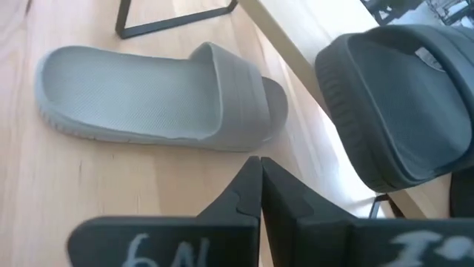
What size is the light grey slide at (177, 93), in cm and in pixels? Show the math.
Actual size ≈ 25.9 cm
Edge pixels: (35, 82), (286, 102)
Size in the image = sqrt((286 - 35)^2 + (102 - 82)^2) = 252 px
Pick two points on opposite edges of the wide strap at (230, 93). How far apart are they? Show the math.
Actual size ≈ 10.1 cm
Edge pixels: (223, 49), (239, 146)
Size in the image = sqrt((239 - 223)^2 + (146 - 49)^2) = 98 px
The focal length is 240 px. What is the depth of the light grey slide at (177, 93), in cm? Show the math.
Distance from the camera = focal length * actual size / size in the image = 240 * 25.9 / 252 = 24.7 cm
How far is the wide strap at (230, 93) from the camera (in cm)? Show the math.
Distance from the camera = focal length * actual size / size in the image = 240 * 10.1 / 98 = 24.7 cm
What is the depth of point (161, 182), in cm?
21.9
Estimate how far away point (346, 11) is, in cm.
24.0
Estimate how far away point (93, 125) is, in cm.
18.8
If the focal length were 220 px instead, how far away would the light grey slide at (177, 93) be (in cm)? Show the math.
Distance from the camera = focal length * actual size / size in the image = 220 * 25.9 / 252 = 22.6 cm
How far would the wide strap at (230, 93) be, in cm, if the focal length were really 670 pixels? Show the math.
Distance from the camera = focal length * actual size / size in the image = 670 * 10.1 / 98 = 69.1 cm
